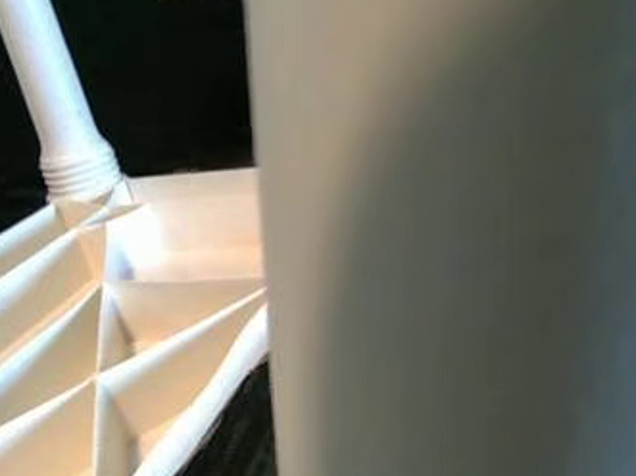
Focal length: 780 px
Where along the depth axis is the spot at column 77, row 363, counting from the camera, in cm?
About 36.8cm.

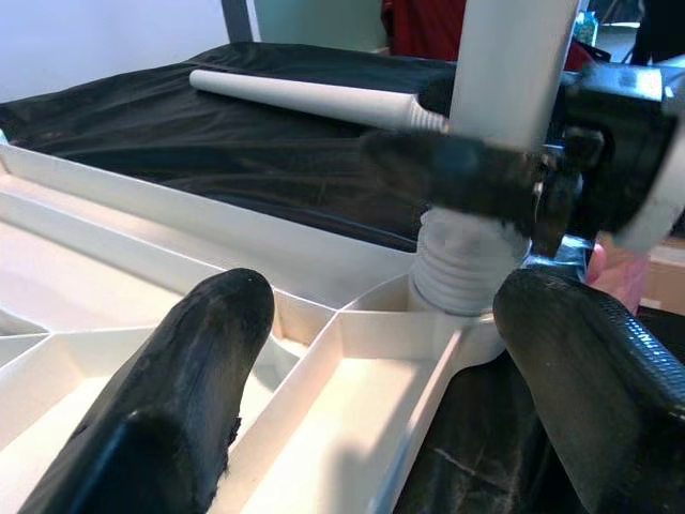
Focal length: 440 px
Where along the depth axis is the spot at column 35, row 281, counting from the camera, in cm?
About 25.5cm.

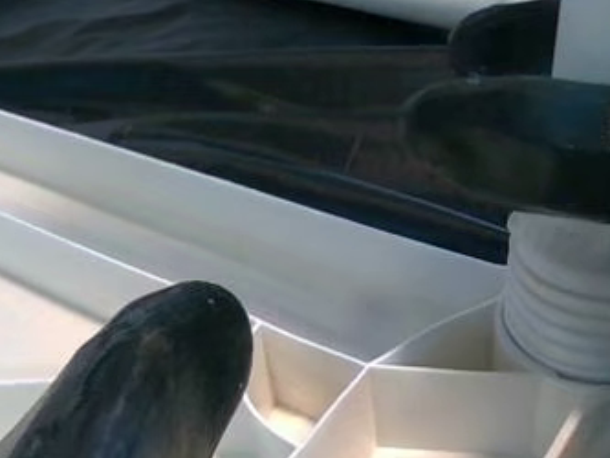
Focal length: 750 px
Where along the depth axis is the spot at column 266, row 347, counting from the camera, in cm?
About 19.9cm.

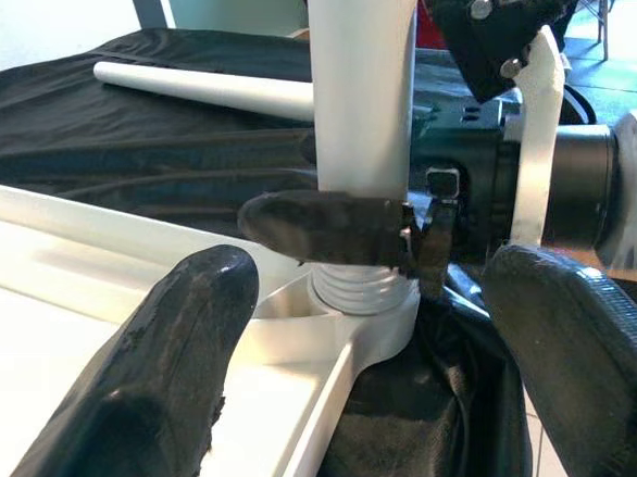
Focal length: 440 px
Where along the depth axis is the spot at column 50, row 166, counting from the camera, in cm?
About 38.0cm.

